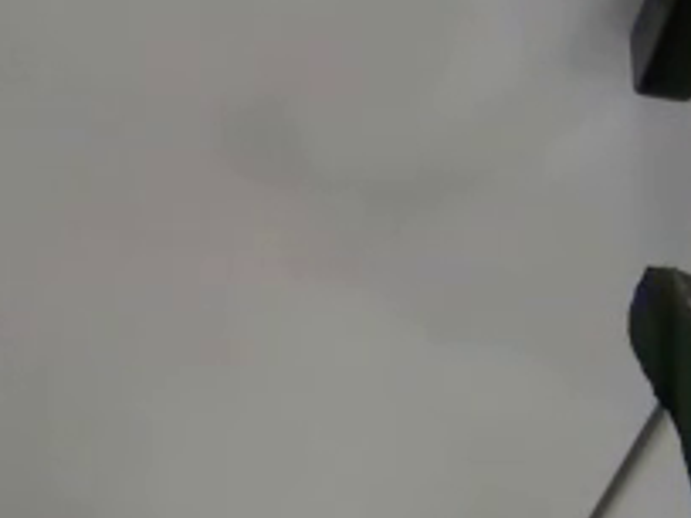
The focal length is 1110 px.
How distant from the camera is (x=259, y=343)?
35.4cm

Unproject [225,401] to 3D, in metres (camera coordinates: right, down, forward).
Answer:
(-0.042, 0.049, 0.378)

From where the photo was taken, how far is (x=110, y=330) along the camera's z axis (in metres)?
0.361

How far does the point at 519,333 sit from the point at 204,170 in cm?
10.3

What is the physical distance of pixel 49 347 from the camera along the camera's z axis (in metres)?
0.371

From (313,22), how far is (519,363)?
12.9 centimetres

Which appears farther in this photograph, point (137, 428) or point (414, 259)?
point (137, 428)

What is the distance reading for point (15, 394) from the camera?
39.5 cm

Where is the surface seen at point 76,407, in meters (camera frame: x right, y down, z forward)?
(-0.099, 0.055, 0.396)

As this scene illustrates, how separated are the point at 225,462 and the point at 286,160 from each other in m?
0.150

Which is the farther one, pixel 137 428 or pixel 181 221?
pixel 137 428

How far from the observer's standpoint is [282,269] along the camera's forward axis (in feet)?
1.074

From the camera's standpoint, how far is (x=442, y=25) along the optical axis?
10.41 inches

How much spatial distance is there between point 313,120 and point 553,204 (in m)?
0.065

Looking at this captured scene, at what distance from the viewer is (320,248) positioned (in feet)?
1.049

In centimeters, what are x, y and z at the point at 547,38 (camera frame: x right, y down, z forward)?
(4.3, -4.9, 26.4)

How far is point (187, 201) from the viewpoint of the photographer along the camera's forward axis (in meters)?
0.313

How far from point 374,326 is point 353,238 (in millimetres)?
37

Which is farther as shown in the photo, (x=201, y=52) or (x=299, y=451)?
(x=299, y=451)

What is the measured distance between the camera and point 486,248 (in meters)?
0.311

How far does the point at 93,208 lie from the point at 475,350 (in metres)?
0.121
